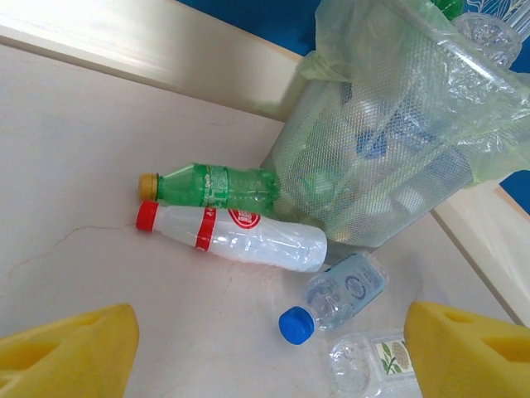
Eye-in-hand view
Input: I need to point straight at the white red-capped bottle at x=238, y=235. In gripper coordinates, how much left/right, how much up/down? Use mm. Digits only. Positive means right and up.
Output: -31, -107
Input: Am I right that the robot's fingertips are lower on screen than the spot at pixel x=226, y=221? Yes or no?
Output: Yes
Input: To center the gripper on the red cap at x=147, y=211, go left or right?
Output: left
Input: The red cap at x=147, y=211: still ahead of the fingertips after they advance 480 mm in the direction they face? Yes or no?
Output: No
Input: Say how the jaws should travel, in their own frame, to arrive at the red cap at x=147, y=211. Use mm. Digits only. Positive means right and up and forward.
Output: -119, -77, 213
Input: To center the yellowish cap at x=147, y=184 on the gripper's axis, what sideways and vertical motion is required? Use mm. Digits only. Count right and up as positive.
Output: -128, -64
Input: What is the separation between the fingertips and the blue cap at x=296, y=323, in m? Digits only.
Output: 0.224
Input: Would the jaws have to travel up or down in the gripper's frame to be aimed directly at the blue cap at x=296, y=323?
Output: down
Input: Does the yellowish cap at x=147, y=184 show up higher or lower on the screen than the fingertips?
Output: Higher
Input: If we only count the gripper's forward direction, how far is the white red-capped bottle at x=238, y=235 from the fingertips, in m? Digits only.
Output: 0.215
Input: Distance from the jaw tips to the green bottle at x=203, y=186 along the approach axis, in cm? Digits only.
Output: 25.3
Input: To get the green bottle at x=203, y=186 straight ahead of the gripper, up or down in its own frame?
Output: down
